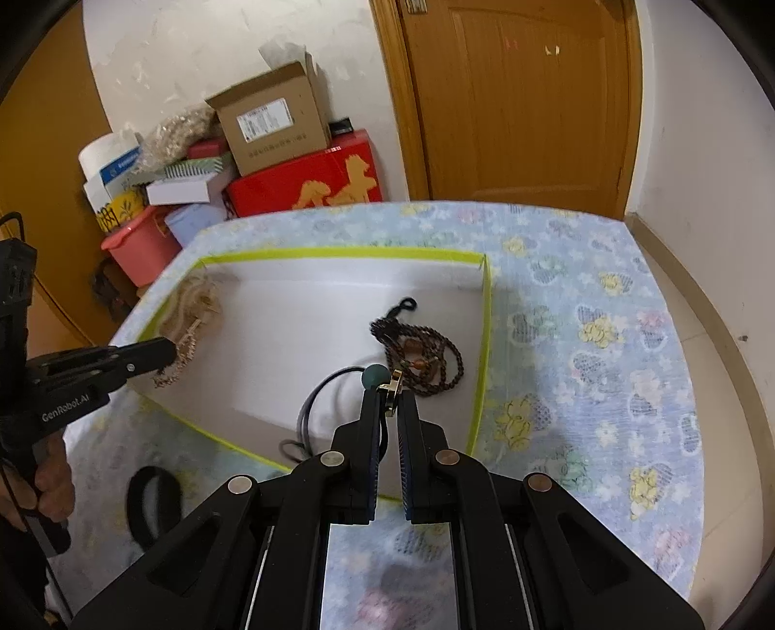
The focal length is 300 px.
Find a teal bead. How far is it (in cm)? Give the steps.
Location: (375, 375)
Edges: (361, 379), (389, 371)
Span in pixels = sqrt((389 - 361)**2 + (379 - 371)**2) = 29 px
Real span ~ 1.3 cm
Depth = focal length * real span / span in pixels = 300 * 1.3 / 29 = 13.4 cm
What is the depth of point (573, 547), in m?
0.046
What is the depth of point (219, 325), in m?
0.236
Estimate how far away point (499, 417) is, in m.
0.146
